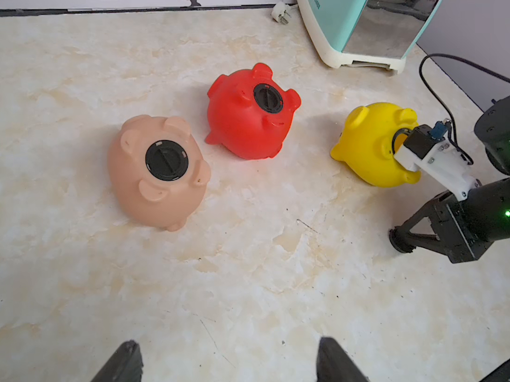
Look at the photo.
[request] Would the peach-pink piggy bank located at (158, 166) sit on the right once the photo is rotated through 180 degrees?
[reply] yes
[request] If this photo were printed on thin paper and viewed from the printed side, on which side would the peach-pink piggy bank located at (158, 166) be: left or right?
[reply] left
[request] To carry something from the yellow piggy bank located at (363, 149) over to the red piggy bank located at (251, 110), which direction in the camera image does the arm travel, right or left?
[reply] left
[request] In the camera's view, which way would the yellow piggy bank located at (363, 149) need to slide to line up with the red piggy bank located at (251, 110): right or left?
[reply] left
